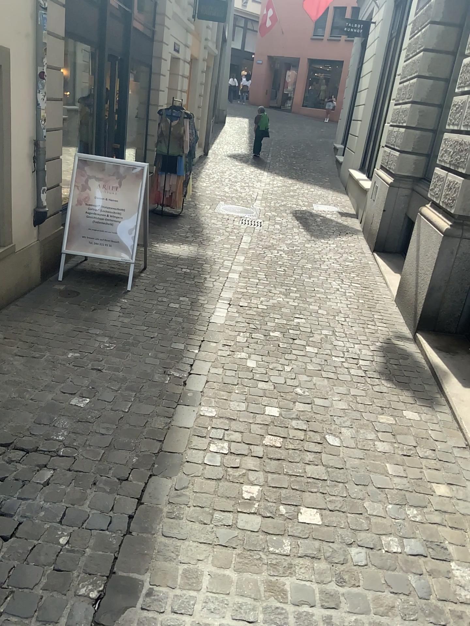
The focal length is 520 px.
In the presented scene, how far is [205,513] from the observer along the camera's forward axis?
7.18ft

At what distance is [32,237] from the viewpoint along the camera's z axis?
414 centimetres

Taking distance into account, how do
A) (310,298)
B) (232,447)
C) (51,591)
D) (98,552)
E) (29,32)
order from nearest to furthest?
(51,591) → (98,552) → (232,447) → (29,32) → (310,298)

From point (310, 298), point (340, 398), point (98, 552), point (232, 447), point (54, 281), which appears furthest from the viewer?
point (310, 298)

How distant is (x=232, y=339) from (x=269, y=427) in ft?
3.88

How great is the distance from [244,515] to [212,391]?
107 centimetres

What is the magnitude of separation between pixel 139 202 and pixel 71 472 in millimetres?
2994

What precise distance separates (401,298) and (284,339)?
132 cm

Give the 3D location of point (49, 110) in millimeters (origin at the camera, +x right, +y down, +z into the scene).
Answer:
(-1469, -1558, 4125)

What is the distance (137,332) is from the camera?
3820 mm

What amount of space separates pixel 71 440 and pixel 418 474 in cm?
173

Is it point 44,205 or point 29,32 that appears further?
point 44,205

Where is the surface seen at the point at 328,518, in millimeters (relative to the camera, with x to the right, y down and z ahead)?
(406, 919, 2248)

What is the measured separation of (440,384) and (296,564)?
2.08 metres

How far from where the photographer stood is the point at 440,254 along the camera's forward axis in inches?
166

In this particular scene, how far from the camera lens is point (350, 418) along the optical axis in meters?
3.07

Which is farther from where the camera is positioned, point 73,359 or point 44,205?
point 44,205

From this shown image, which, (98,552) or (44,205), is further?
(44,205)

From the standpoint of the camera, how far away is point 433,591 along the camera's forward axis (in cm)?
194

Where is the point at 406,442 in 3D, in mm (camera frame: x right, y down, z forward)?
(953, 756, 2877)

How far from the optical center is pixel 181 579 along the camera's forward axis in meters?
1.85

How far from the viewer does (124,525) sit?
206 centimetres

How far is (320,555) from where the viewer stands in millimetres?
2047
